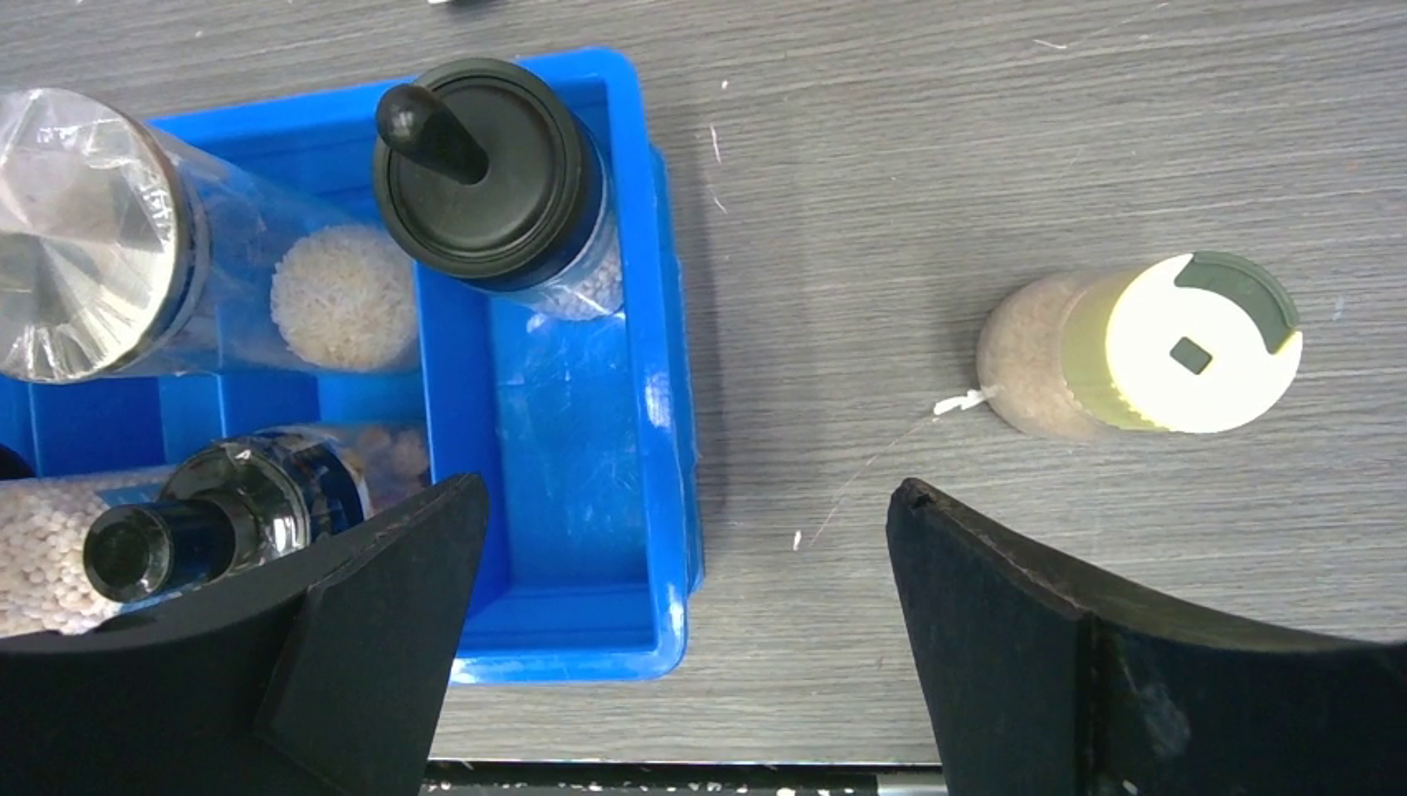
Roughly how long would you say the beige-lidded jar is?
Around 10.8 cm

To pick up the beige-lidded jar, how wide is it across?
Around 4.2 cm

How far is the beige-lidded jar from me, looking through this camera?
Around 18.3 cm

